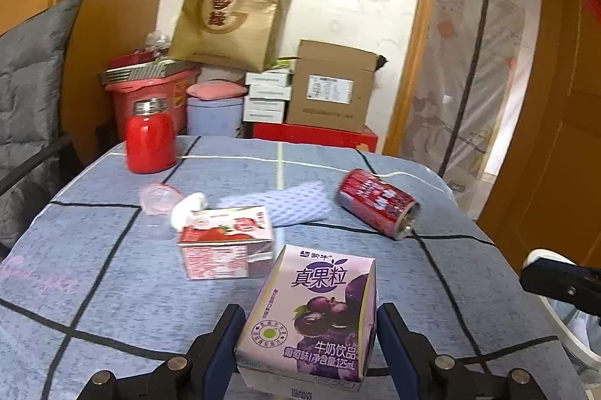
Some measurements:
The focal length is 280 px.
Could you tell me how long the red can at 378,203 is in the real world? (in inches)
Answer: I make the red can at 378,203 about 3.6 in.
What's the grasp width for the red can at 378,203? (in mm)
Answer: 49 mm
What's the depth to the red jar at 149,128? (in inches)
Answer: Somewhere near 12.2 in.
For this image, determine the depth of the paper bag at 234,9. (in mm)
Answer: It's 516 mm away.
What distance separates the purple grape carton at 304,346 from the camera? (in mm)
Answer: The depth is 99 mm.
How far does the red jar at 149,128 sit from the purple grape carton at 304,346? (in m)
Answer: They're about 0.360 m apart.
